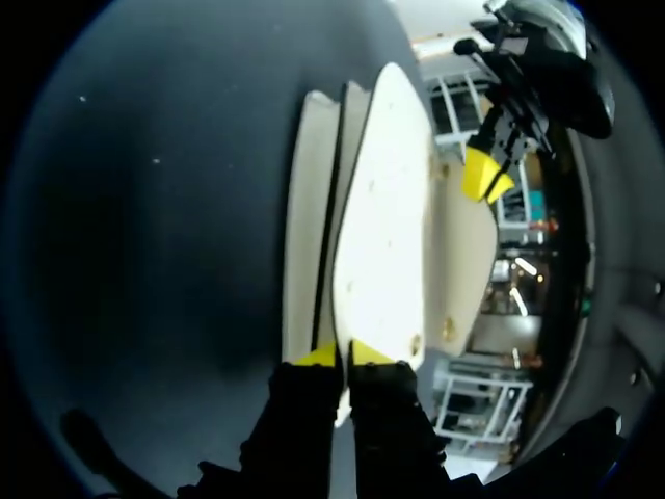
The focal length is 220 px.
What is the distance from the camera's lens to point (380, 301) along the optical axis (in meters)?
0.122

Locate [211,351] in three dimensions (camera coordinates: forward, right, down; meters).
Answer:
(0.079, -0.058, 0.041)

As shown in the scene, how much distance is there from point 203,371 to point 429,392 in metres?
0.549

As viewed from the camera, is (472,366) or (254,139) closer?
(254,139)

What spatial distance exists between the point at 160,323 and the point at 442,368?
3466 mm

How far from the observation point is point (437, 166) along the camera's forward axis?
0.558 feet

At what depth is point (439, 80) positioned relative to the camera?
7.680 feet

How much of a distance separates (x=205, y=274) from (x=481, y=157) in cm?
18.2

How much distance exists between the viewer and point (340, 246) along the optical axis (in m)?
0.089

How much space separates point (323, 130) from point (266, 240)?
84 mm

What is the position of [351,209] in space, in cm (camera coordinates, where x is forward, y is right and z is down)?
(9.3, 0.4, -2.1)

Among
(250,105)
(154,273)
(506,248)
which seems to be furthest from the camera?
(506,248)

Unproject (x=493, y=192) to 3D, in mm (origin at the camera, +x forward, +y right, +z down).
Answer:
(145, 123, -54)

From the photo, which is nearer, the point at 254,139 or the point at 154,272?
the point at 154,272

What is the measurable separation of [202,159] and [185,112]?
0.026 m

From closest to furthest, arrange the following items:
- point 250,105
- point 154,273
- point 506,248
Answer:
1. point 154,273
2. point 250,105
3. point 506,248

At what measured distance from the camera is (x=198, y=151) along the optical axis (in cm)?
7.2

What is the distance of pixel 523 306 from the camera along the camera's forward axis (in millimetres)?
3319

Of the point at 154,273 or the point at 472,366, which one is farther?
the point at 472,366

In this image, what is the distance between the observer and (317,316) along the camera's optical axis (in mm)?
124

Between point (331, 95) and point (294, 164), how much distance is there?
0.270ft

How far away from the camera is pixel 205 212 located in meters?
0.078

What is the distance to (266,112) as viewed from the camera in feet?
0.319
